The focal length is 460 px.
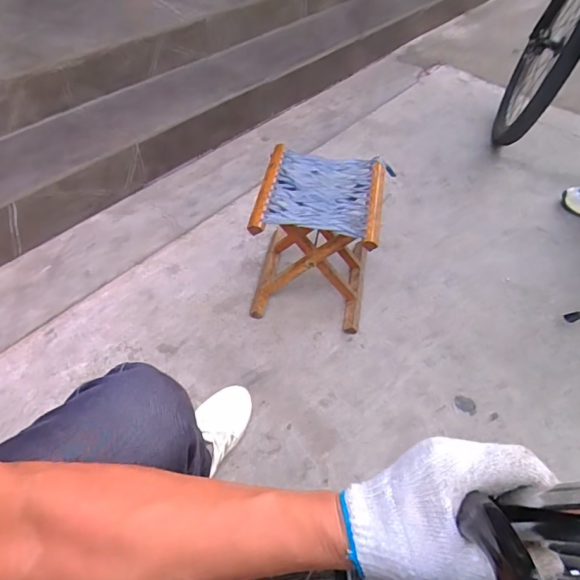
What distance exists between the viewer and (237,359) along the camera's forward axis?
1.001 meters

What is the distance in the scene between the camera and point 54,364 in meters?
0.969

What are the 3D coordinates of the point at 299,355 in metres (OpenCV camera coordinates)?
(0.020, 0.143, 1.007)

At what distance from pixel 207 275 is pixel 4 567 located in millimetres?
931

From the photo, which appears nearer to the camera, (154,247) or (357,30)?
(154,247)

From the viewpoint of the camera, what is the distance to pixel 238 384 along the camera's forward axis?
3.141 ft

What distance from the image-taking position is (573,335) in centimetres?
104.1

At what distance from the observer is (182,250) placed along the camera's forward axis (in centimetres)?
123.2

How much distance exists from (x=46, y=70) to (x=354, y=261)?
3.569 ft

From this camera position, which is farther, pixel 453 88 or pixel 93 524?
pixel 453 88

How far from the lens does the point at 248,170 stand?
1.427 metres

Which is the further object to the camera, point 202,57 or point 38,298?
point 202,57

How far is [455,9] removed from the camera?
2.092 m

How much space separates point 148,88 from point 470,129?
107.4cm

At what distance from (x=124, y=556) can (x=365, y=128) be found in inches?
59.99

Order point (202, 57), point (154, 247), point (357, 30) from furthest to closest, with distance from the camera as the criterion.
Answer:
point (357, 30), point (202, 57), point (154, 247)

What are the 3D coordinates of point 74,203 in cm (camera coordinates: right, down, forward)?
(-57.0, -23.0, 121.7)

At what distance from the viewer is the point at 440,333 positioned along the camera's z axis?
1.064m

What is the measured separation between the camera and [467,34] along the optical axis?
208.8 centimetres

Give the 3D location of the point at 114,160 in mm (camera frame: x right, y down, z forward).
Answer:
(-512, -376, 1336)

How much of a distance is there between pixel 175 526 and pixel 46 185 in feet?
3.753

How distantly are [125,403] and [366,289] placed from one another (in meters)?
0.827

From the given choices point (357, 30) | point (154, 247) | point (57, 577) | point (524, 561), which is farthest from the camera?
point (357, 30)
